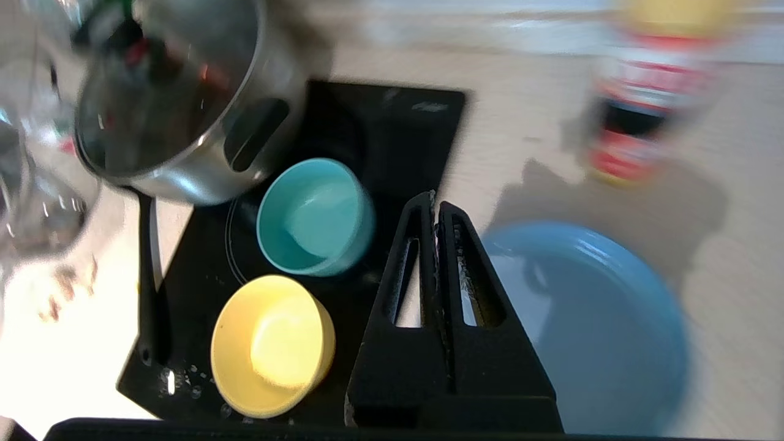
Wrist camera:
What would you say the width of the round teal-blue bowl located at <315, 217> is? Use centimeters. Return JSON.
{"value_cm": 11.8}
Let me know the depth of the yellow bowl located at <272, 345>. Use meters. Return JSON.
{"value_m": 0.395}
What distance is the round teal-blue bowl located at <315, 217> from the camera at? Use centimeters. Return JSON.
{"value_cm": 41.7}
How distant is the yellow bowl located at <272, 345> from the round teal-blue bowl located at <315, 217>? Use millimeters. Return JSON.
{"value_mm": 136}
